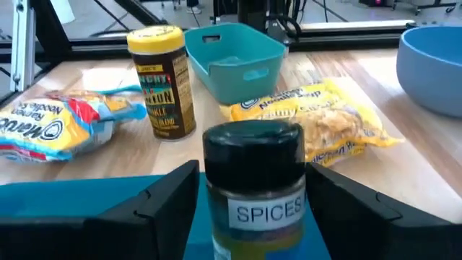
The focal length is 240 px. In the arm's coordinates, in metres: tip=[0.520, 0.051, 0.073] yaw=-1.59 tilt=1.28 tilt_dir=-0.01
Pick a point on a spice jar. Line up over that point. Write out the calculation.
Spice jar: pixel (252, 180)
Where the gripper would land: (253, 171)
Error right in the image: about -0.003 m
Error up in the image: about -0.022 m
Image right, in the arm's axes = (cos(yaw), sin(yaw)) = (cos(-1.59), sin(-1.59)) = (-0.019, -1.000)
Image up, in the arm's axes = (-sin(yaw), cos(yaw)) = (1.000, -0.019)
Move = error right * image right + error up * image up = -0.003 * (-0.019, -1.000) + (-0.022) * (1.000, -0.019) = (-0.022, 0.003) m
Target = tip + move = (0.520, 0.051) + (-0.022, 0.003) = (0.498, 0.054) m
Length of the move = sqrt((-0.022)^2 + 0.003^2) = 0.022 m
Lined up before moving (within 0.02 m)? 0.022 >= 0.02, so no
